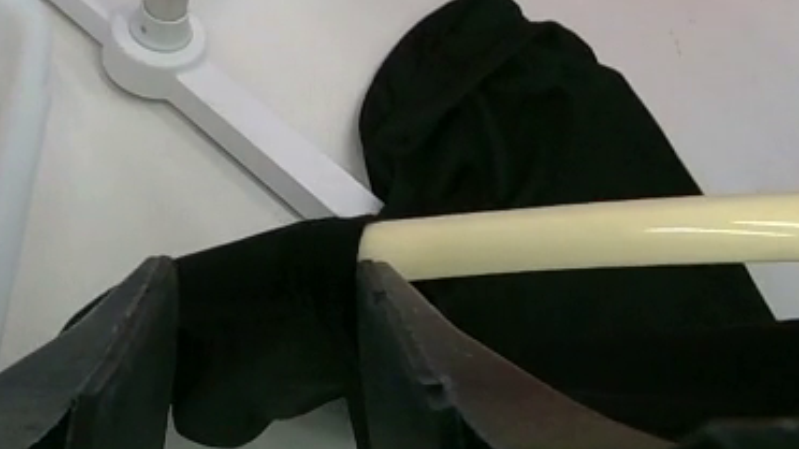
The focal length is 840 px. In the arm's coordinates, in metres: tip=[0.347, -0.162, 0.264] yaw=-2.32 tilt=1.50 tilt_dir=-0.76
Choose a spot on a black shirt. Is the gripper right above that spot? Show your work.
Black shirt: at (258, 340)
Where the gripper would land: (251, 333)
Offset right in the picture ≈ 0.002 m
Offset up in the picture ≈ -0.001 m
Picture right, in the arm's axes = (cos(yaw), sin(yaw)) = (cos(-2.32), sin(-2.32)) = (-0.681, -0.732)
Picture up, in the arm's axes = (-sin(yaw), cos(yaw)) = (0.732, -0.681)
Move = offset right * picture right + offset up * picture up = 0.002 * (-0.681, -0.732) + (-0.001) * (0.732, -0.681) = (-0.002, -0.001) m
Target = tip + move = (0.347, -0.162) + (-0.002, -0.001) = (0.345, -0.163) m
Distance to move = sqrt((-0.002)^2 + (-0.001)^2) = 0.002 m
Lined up (within 0.02 m)? 0.002 < 0.02, so yes
